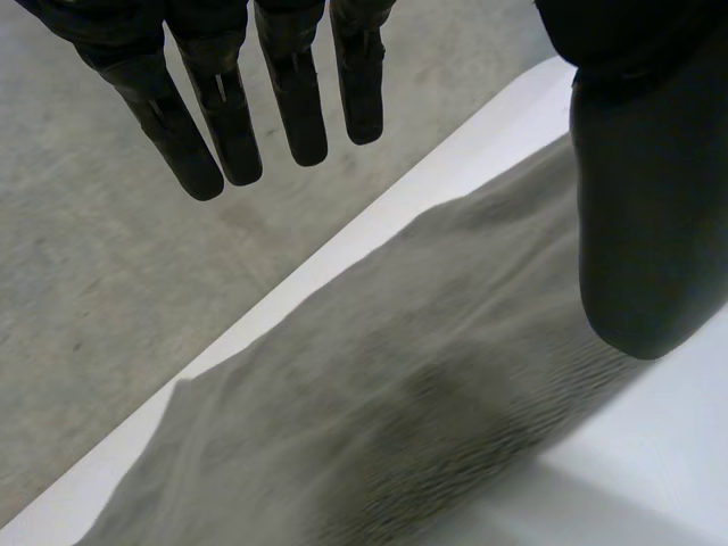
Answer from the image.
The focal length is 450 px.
1. Estimate the true distance between point [126, 282] and point [526, 73].
Measured in 3D, the distance from point [126, 282] to point [526, 73] is 76.1 centimeters.
2. How far is point [691, 472] from where the picture was taken?
In camera coordinates, point [691, 472] has a depth of 16.0 centimeters.
3. Estimate the distance from the camera to point [258, 242].
The camera is separated from point [258, 242] by 60.0 centimeters.
4. how far between point [258, 242] and point [82, 238]
The distance of point [258, 242] from point [82, 238] is about 20.2 centimeters.
